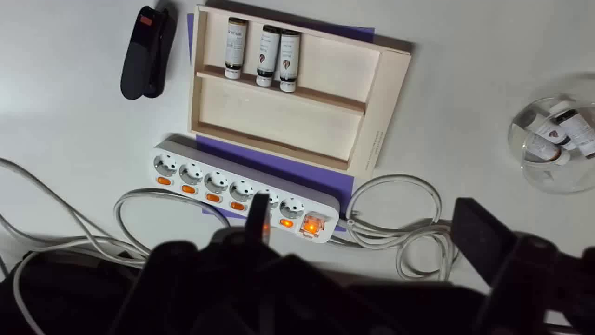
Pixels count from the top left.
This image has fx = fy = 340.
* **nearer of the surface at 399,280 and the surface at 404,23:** The surface at 404,23
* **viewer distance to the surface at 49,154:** 60.4 cm
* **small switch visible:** Yes
